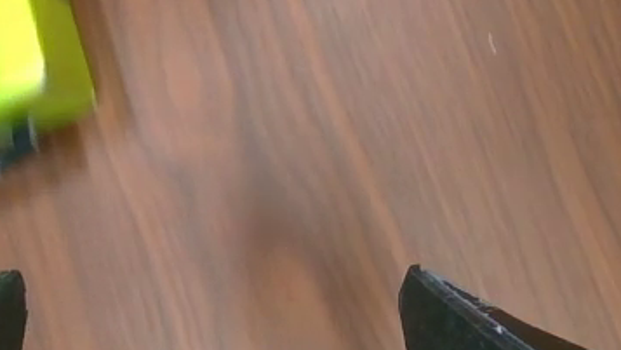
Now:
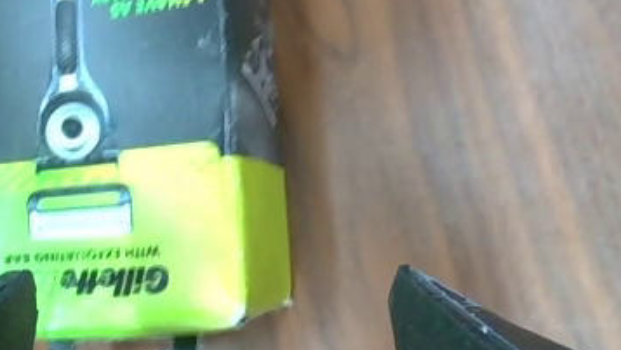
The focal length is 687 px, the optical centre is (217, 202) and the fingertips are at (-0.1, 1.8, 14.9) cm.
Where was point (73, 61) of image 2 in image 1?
out of view
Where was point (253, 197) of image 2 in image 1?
out of view
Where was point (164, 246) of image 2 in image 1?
out of view
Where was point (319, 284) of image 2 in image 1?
[125, 99]
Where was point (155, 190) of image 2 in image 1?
out of view
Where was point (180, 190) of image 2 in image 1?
out of view
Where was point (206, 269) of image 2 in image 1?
[17, 53]
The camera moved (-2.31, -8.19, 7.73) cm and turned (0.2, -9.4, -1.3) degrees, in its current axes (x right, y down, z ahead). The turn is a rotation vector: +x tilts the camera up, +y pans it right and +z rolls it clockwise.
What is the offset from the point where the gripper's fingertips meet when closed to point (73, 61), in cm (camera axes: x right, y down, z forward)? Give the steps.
Same point in image 1: out of view, so can't triangulate
Depth by eye ≈ 19.7 cm
Right of the camera = (x - centre x) * depth / focal length = (73 - 217) * 19.7 / 687 = -4.1 cm
Down from the camera = (y - centre y) * depth / focal length = (61 - 202) * 19.7 / 687 = -4.0 cm
Offset = (right, down, depth) - fingertips = (-4.1, -4.0, 19.7) - (-0.1, 1.8, 14.9) = (-4.0, -5.8, 4.8) cm
Between the fingers? no
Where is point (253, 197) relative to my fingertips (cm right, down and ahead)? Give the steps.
Same point in image 1: out of view, so can't triangulate
Depth by eye ≈ 18.9 cm
Right of the camera = (x - centre x) * depth / focal length = (253 - 217) * 18.9 / 687 = 1.0 cm
Down from the camera = (y - centre y) * depth / focal length = (197 - 202) * 18.9 / 687 = -0.1 cm
Offset = (right, down, depth) - fingertips = (1.0, -0.1, 18.9) - (-0.1, 1.8, 14.9) = (1.1, -1.9, 4.0) cm
Between the fingers? no
